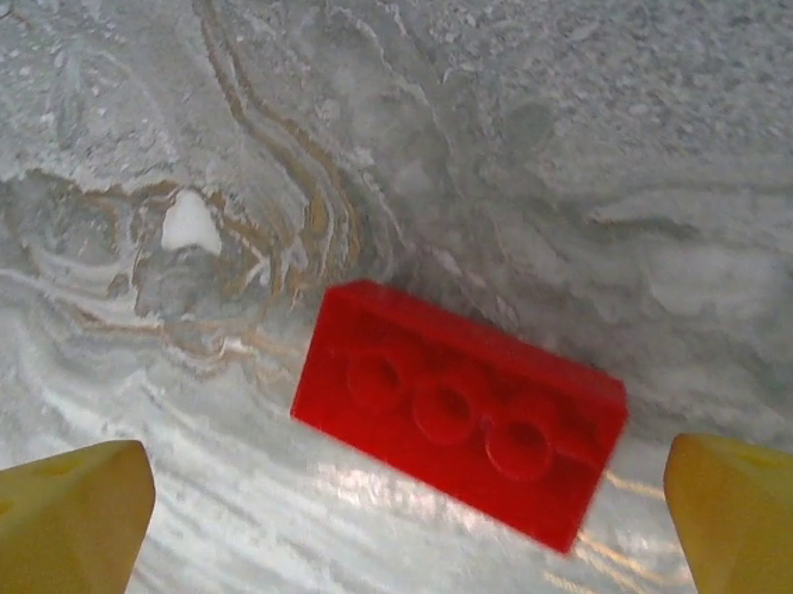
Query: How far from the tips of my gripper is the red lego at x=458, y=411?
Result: approximately 2.1cm
